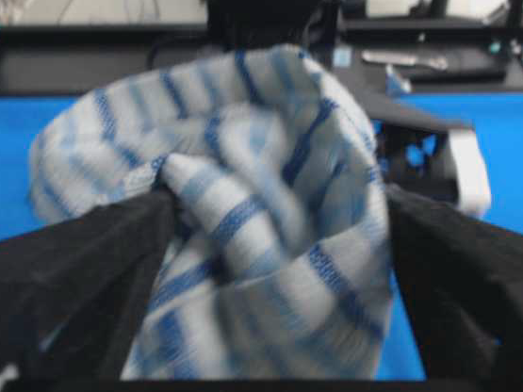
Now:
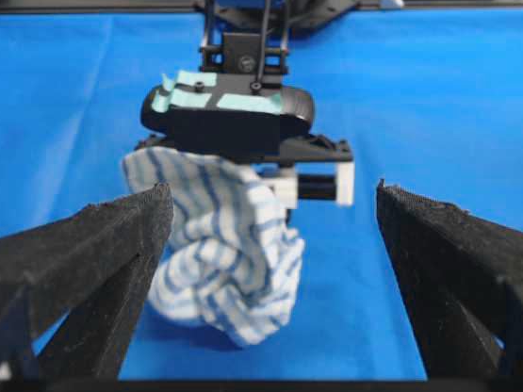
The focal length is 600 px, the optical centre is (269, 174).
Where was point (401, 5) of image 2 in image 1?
[409, 90]
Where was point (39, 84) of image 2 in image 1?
[17, 177]
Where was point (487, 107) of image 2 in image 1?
[505, 209]
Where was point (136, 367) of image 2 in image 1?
out of view
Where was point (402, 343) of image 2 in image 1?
out of view
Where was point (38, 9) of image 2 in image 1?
[23, 91]
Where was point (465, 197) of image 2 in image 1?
hidden
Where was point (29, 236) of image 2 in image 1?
on the gripper
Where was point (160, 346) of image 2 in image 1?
out of view
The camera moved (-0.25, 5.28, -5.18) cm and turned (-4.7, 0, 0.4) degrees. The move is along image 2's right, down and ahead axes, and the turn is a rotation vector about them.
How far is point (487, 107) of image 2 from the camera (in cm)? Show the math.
Match in image 1: (505, 209)
Lens distortion: small
With the camera's turn undone = (505, 209) rotated by (4.7, 0, -0.4) degrees = (505, 158)
Shift in y = 158 - 107 = 51 px
Pixels from centre = 158 - 174 = -16 px
Depth = (focal length * move down - pixels from centre * move ahead) / shift = (600 * 5.28 - (-16) * (-5.18)) / 51 = (3168 - 82.88) / 51 = 3085.12 / 51 = 60.5 cm
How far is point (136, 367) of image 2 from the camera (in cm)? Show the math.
Match in image 1: out of view, so can't triangulate
Depth by eye ~ 40.6 cm
